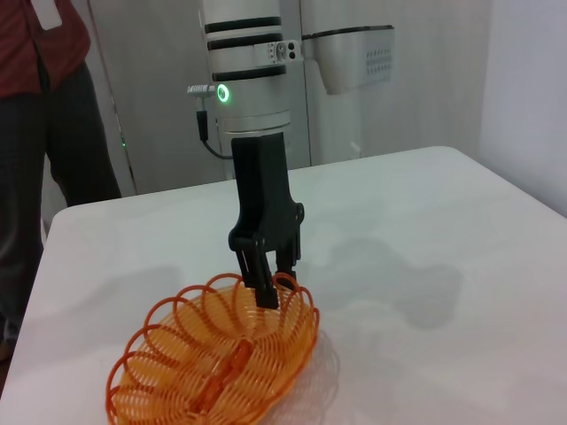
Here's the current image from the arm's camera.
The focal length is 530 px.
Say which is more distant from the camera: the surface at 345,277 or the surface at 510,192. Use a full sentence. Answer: Of the two, the surface at 345,277 and the surface at 510,192, the farther is the surface at 510,192.
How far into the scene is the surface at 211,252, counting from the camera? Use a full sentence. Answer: From where the picture was taken, the surface at 211,252 is about 62.2 centimetres away.
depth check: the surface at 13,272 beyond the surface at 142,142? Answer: Nope
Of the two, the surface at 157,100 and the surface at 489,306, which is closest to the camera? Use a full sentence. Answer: Weighing the surface at 157,100 against the surface at 489,306 for camera distance, the nearer is the surface at 489,306.
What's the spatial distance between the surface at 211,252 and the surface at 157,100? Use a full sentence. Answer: The vector from the surface at 211,252 to the surface at 157,100 has a length of 152.8 centimetres.
